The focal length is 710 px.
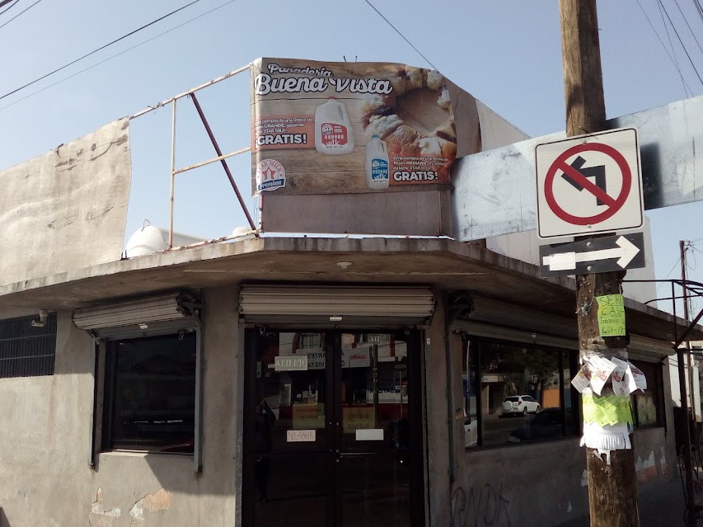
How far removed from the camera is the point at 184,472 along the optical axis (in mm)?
8111

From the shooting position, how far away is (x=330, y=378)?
794 cm

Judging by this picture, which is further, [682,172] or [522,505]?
[522,505]

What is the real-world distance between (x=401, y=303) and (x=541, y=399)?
161 inches

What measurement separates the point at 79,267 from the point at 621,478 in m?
7.04

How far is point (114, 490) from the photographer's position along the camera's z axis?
8.79 meters

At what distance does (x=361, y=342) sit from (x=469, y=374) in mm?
1759

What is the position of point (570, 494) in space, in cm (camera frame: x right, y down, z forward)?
(339, 357, 1104)

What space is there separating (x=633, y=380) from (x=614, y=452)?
0.46 metres

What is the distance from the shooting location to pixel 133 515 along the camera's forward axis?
28.0 ft

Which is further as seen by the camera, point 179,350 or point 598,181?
point 179,350

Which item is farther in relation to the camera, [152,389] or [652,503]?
[652,503]

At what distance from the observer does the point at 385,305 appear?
311 inches

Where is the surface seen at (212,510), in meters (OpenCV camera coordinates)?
(-1.52, 2.69, 7.76)

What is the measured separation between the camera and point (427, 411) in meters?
8.06

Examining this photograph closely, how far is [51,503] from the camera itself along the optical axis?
31.2 feet

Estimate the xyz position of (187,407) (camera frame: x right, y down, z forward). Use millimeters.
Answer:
(-1936, 1702, 8399)

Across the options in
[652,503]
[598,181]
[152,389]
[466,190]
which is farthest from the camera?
[652,503]

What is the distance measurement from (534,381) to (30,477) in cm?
739

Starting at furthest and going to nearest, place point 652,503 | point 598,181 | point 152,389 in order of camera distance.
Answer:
point 652,503 > point 152,389 > point 598,181

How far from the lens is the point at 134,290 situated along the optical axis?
8.56 m

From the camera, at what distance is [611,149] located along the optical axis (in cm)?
471

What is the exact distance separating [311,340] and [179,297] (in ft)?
5.14
